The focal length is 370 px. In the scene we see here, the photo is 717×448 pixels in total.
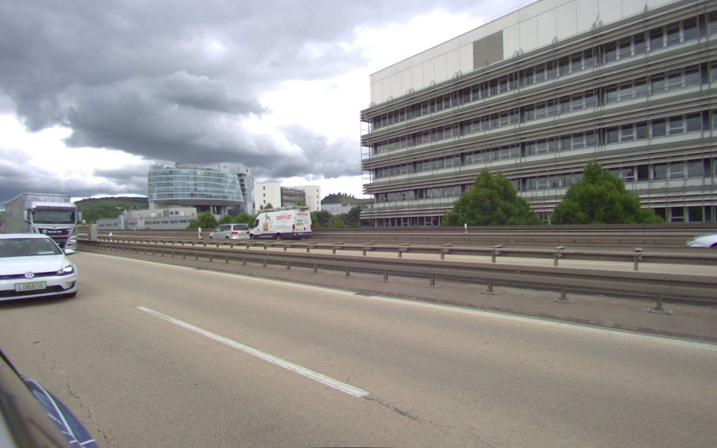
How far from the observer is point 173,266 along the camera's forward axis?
15.4 metres

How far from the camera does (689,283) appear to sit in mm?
5198

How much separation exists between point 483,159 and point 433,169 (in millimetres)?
8821

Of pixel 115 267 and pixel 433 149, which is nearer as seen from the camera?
pixel 115 267

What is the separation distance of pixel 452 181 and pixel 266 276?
45138 millimetres

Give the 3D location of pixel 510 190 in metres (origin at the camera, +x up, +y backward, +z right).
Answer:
(2.54, -30.48, 12.88)

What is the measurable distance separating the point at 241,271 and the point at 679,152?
41.4 meters

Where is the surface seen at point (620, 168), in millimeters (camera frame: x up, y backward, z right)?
(5595, -39161, 28161)

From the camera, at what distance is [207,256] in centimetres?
1715

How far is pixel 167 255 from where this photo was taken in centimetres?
1960

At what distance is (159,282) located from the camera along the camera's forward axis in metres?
10.6

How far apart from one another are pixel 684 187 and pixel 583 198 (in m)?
17.1

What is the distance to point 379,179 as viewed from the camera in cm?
6461

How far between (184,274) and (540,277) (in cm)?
1069

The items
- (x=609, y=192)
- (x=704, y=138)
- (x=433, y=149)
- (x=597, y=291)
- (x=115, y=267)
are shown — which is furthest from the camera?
(x=433, y=149)

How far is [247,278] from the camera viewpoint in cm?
1110

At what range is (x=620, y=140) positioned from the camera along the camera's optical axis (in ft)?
128

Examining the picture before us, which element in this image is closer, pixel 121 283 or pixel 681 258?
pixel 681 258

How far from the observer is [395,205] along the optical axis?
6210 cm

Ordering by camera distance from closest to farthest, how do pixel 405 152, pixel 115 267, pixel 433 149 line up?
1. pixel 115 267
2. pixel 433 149
3. pixel 405 152

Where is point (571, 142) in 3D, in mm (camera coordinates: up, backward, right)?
(8973, -42539, 24972)

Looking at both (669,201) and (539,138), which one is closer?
(669,201)

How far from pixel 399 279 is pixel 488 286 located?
220 centimetres
